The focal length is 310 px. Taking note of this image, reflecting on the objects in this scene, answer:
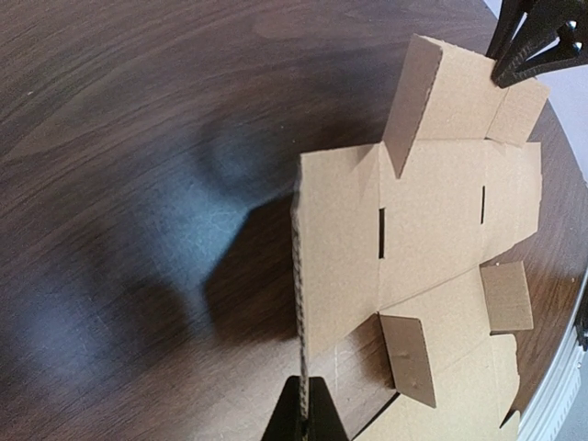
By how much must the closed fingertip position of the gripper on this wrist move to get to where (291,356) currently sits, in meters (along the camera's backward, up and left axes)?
(-0.068, -0.017, 0.007)

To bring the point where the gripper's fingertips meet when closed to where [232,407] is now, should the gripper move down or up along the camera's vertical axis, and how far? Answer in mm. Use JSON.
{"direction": "down", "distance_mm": 42}

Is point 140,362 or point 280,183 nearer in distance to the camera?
point 140,362

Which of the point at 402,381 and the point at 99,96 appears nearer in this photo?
the point at 99,96

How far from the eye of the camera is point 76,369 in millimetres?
113

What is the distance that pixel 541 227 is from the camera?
0.992ft

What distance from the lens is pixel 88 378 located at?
0.377 ft

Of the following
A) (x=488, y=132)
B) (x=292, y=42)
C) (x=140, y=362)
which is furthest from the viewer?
(x=292, y=42)

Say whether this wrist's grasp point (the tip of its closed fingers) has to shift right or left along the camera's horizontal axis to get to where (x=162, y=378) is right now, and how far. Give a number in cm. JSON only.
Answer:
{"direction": "left", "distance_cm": 7.1}

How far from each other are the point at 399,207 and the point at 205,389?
0.14 meters

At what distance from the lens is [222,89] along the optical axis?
0.548ft

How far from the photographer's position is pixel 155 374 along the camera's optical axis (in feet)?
0.43

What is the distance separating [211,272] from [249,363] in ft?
0.17

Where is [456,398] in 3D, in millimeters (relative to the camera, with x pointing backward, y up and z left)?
(-180, -121, -111)

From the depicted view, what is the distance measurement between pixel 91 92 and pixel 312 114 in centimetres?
13.7

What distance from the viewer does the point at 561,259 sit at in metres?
0.33

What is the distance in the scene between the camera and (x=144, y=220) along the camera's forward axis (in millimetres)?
141

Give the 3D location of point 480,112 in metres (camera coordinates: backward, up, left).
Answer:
(-0.142, 0.064, -0.099)

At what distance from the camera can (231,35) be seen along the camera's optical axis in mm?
175

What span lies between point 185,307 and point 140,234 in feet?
0.14

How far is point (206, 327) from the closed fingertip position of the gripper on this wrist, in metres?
0.07

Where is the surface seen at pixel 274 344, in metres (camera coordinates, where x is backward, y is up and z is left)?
(-0.158, -0.061, 0.015)

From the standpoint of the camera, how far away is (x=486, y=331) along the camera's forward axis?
199 millimetres

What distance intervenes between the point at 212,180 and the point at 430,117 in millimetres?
113

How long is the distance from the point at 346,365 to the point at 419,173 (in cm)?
11.3

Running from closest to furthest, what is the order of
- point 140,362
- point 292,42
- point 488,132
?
point 140,362 < point 488,132 < point 292,42

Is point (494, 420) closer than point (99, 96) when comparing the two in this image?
No
